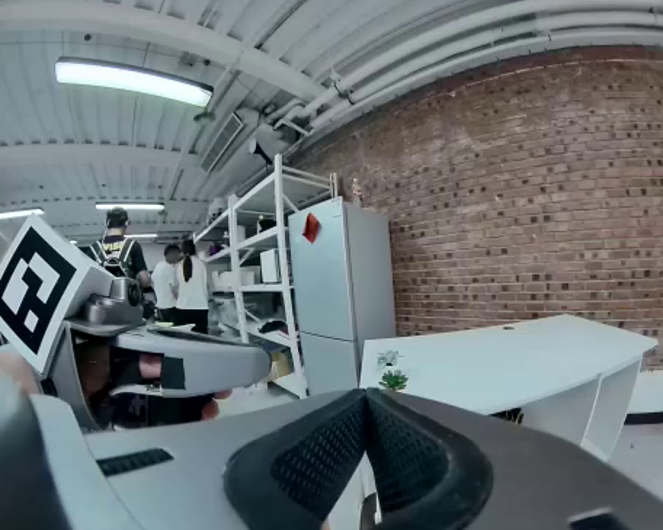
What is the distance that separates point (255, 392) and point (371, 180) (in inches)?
88.51

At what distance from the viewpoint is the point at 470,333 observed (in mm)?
910

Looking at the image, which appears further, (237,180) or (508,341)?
(237,180)

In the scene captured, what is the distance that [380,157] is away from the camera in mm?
1761

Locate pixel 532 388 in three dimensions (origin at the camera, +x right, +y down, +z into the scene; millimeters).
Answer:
(540, 336, 392)

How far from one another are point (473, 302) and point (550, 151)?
1.115 meters

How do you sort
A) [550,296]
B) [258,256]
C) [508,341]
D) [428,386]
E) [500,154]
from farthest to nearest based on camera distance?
[258,256] → [500,154] → [550,296] → [508,341] → [428,386]

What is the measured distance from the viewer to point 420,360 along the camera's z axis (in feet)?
2.375

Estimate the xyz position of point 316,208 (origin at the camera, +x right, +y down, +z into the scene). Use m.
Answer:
(-0.100, -0.359, 1.389)

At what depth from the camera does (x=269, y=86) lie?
1864 mm

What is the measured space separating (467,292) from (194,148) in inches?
145.05

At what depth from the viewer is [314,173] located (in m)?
2.350

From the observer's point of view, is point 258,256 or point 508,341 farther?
point 258,256

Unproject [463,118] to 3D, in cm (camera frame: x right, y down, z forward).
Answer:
(89.6, -108.0, 124.9)

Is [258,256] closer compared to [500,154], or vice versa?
[500,154]

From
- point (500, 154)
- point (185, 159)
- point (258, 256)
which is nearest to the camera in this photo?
point (500, 154)

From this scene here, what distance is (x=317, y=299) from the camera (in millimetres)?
1422

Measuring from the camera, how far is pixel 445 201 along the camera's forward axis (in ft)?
4.557

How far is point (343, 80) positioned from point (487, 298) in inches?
75.99

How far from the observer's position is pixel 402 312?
1.657 m

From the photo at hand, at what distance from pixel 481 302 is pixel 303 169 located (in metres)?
2.292

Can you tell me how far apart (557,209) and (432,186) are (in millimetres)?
851

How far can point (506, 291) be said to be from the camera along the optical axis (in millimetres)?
1110
